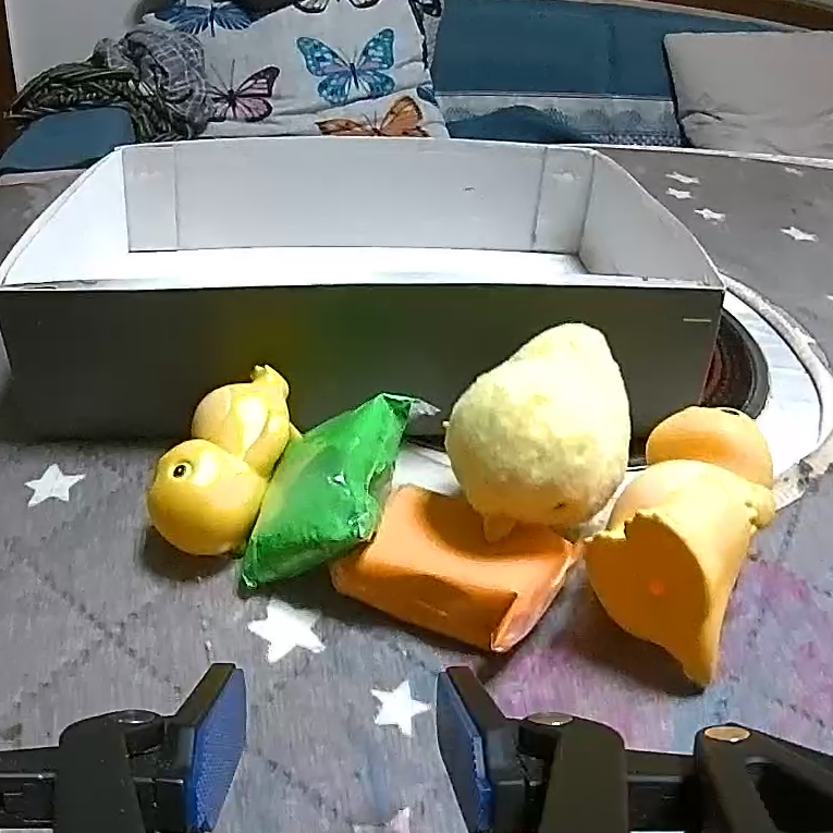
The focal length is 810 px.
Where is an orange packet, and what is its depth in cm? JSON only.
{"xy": [448, 573], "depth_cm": 23.0}
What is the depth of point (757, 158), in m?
0.683
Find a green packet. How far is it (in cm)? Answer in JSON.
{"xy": [326, 497], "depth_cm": 24.6}
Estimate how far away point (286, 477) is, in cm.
26.0
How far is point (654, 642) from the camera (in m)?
0.237
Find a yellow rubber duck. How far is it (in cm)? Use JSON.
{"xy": [218, 474], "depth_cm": 25.7}
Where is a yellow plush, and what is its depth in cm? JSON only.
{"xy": [538, 431], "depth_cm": 21.5}
